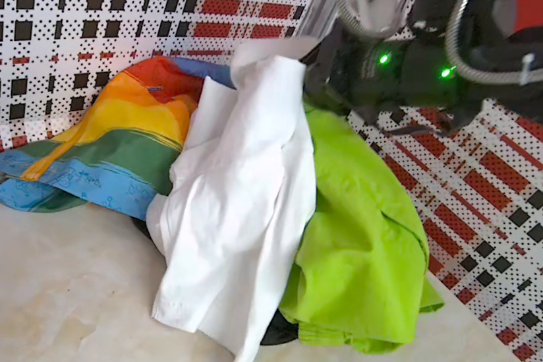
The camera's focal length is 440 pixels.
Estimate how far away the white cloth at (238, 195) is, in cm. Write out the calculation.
Physical span: about 15.7 cm
Opposite edges: (171, 171), (307, 221)
Apparent span = sqrt((307 - 171)^2 + (221 - 171)^2) = 145 px
Depth = focal length * physical span / apparent span = 440 * 15.7 / 145 = 47.6 cm
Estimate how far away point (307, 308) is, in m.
0.430
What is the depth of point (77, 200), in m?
0.522
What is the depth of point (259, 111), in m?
0.439
